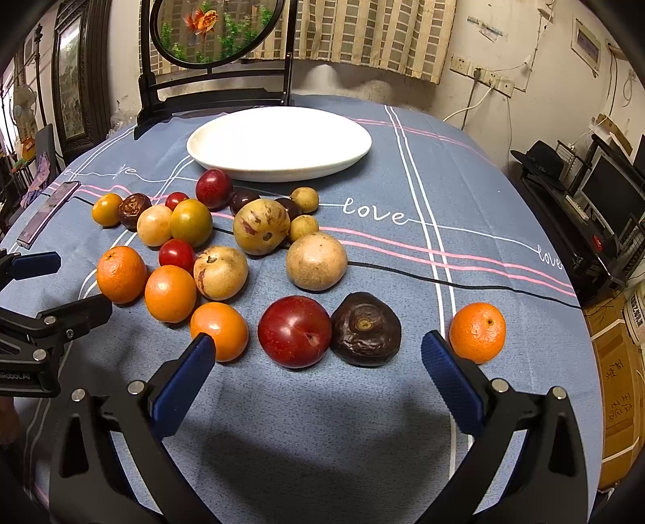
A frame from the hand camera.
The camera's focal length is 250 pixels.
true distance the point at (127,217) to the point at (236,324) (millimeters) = 184
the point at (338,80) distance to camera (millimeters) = 866
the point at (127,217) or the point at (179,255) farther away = point at (127,217)
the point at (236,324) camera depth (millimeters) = 131
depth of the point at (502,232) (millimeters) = 233
